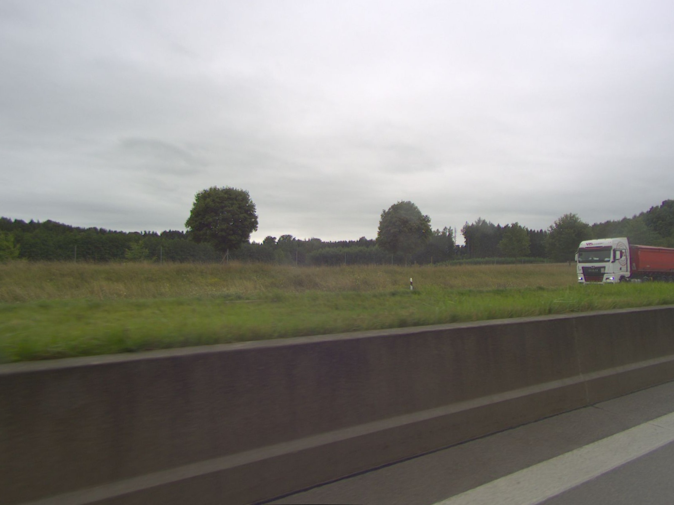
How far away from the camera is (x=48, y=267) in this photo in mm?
22927

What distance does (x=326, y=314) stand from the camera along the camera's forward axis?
13.3 feet

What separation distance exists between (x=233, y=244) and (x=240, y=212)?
4110 millimetres

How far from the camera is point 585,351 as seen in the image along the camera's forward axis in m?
4.67

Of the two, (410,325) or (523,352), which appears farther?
(523,352)

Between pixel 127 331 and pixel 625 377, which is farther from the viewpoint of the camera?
pixel 625 377

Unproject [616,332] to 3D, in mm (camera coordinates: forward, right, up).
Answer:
(5167, 3364, -932)

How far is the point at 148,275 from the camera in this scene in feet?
81.7

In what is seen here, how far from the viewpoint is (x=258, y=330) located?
117 inches

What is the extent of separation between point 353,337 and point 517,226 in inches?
2772

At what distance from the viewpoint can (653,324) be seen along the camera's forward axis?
222 inches

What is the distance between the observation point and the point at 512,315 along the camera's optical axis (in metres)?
4.47

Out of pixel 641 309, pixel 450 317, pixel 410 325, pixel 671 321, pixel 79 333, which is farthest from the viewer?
pixel 671 321

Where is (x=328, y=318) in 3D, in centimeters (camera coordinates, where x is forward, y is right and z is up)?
(387, -9, -59)

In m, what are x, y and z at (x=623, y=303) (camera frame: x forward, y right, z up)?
(5.86, 3.90, -0.67)

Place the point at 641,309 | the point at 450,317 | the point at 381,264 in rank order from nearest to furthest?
1. the point at 450,317
2. the point at 641,309
3. the point at 381,264

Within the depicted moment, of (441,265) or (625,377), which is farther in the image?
(441,265)

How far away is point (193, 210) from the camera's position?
121 feet

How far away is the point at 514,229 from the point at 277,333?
7180 cm

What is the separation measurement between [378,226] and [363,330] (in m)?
47.4

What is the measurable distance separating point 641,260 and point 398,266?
18.8 metres

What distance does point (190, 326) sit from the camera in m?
3.02

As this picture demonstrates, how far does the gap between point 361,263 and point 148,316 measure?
3200 cm
